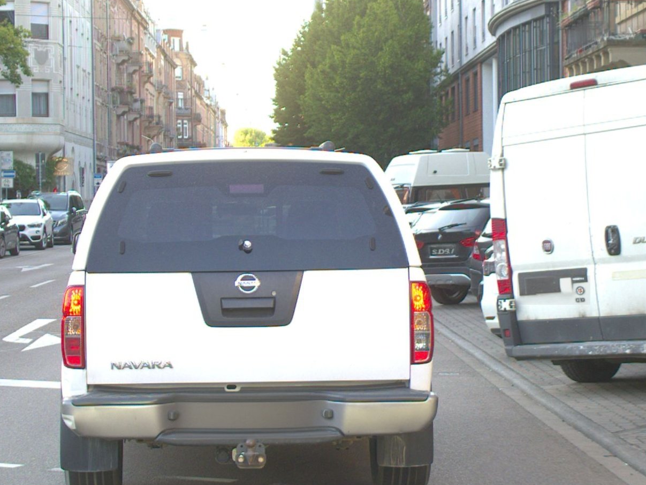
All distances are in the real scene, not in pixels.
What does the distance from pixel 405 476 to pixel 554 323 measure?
223 inches

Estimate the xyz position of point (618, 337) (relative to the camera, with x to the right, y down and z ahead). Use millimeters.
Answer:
(2226, 715, 13868)

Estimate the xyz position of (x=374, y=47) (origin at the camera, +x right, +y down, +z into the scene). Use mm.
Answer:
(2241, -8348, 79327)

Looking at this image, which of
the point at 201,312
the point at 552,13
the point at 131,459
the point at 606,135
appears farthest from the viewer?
the point at 552,13

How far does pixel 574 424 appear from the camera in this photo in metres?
12.7

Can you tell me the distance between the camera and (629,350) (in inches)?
536

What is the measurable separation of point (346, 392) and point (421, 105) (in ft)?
236

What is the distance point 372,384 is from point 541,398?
21.0ft

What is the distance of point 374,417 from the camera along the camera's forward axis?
8.05m

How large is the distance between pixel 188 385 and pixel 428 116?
72.3 m

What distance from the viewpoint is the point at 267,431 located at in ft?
26.6

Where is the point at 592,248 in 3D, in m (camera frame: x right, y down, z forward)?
(2.04, 0.05, 13.93)

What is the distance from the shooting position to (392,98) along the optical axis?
80.1m

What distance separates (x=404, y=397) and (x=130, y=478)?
190cm

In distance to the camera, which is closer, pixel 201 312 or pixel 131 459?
pixel 201 312

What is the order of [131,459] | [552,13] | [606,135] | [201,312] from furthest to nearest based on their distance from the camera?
[552,13]
[606,135]
[131,459]
[201,312]

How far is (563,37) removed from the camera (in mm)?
56320

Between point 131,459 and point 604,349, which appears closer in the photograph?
point 131,459

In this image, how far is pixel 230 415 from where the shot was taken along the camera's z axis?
8.13m

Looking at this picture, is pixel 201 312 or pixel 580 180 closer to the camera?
pixel 201 312

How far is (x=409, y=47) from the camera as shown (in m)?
79.2

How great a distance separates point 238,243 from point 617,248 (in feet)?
16.1

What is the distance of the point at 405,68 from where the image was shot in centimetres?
7903
